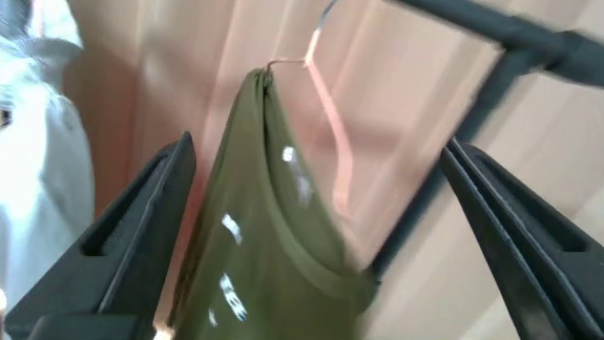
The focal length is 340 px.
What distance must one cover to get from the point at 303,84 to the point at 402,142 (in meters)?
0.185

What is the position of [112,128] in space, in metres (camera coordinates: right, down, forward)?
(-0.330, -0.072, 0.582)

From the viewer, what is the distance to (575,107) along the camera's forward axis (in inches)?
19.85

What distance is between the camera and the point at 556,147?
0.541 m

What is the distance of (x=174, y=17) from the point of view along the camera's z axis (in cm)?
47.2

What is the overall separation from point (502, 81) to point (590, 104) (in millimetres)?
145

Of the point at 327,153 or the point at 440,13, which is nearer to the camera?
the point at 440,13

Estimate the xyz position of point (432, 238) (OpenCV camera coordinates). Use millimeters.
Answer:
(251, 133, 663)

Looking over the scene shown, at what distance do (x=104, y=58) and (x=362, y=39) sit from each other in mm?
395

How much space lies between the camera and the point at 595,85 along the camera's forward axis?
48.5 cm

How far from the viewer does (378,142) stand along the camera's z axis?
1.816 feet

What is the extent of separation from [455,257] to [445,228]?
83 millimetres

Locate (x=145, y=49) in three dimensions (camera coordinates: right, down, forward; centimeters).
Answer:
(-23.6, -18.1, 50.2)

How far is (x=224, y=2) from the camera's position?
0.457 m

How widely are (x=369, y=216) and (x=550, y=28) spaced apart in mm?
393

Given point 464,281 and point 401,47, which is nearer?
point 401,47

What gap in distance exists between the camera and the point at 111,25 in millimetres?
489

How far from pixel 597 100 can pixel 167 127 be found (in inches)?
26.11

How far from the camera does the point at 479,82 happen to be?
0.494 meters

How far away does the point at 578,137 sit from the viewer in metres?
0.529
